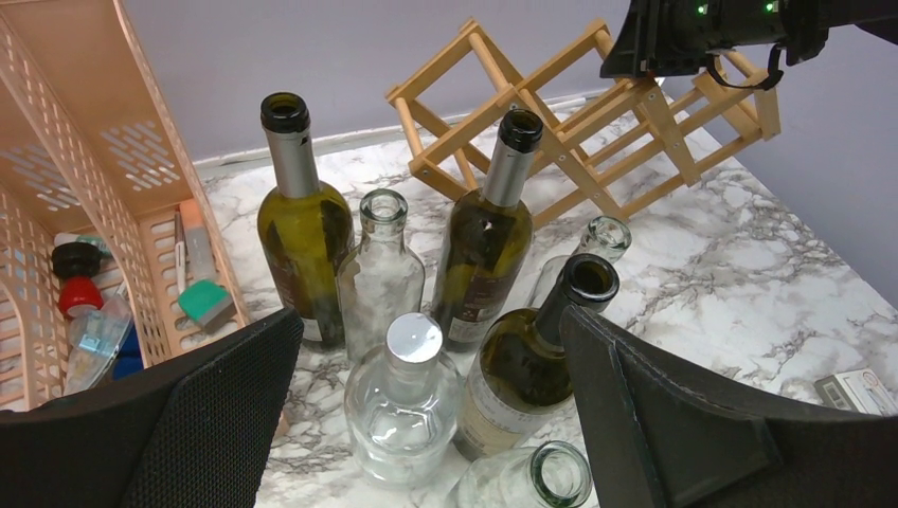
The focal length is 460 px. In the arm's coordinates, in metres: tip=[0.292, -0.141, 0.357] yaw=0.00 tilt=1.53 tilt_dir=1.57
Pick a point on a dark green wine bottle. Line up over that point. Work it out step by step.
Dark green wine bottle: pixel (487, 237)
Going straight down, the gripper lands: below the image
Offset right in the image ≈ 0.055 m
Offset up in the image ≈ 0.158 m
Image right, in the arm's axes = (cos(yaw), sin(yaw)) = (cos(0.00), sin(0.00)) = (1.000, 0.000)
Image up, in the arm's axes = (-sin(yaw), cos(yaw)) = (0.000, 1.000)
Move = offset right * image right + offset up * image up = 0.055 * (1.000, 0.000) + 0.158 * (0.000, 1.000) = (0.055, 0.158) m
New position = tip + move = (0.292, -0.141) + (0.055, 0.158) = (0.347, 0.017) m
Length of the move = sqrt(0.055^2 + 0.158^2) = 0.167 m
Already lined up (within 0.02 m)? 0.167 >= 0.02, so no
